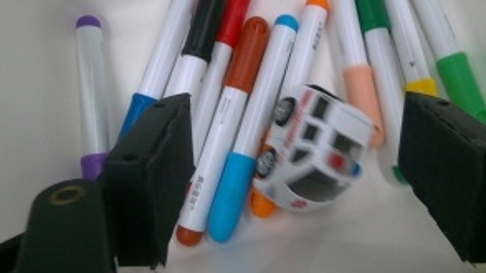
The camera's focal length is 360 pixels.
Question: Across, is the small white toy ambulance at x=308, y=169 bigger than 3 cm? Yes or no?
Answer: Yes

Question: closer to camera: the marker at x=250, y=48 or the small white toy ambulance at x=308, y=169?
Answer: The small white toy ambulance

